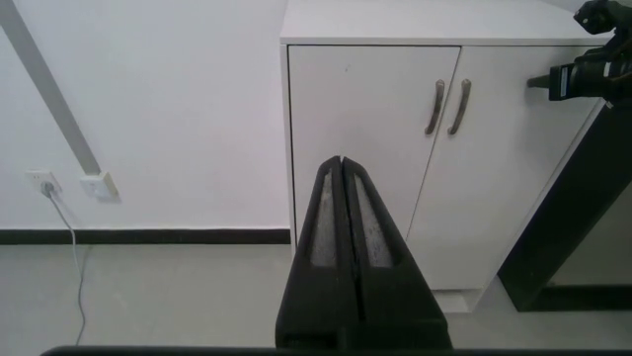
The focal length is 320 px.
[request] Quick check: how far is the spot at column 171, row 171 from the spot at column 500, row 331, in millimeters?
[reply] 902 mm
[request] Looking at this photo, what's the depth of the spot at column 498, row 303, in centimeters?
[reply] 84.6 cm
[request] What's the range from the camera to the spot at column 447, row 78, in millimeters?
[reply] 418 mm
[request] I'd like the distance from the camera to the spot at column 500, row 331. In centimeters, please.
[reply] 80.1 cm
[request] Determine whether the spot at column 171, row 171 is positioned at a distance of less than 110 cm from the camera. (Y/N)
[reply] Y
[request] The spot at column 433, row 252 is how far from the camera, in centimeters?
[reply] 65.5 cm
